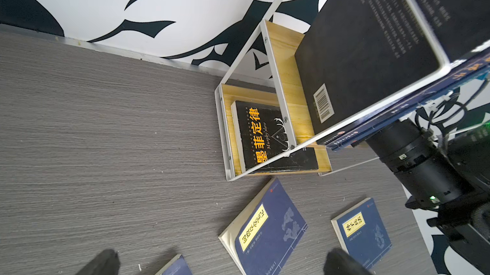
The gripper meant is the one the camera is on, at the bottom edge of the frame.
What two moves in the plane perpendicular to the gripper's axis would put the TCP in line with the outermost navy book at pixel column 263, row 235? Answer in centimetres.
right 8.9; down 26.8
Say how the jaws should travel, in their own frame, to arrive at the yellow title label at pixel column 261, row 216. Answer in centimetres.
right 8.7; down 24.2; forward 26.6
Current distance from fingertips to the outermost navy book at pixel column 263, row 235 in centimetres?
37.4
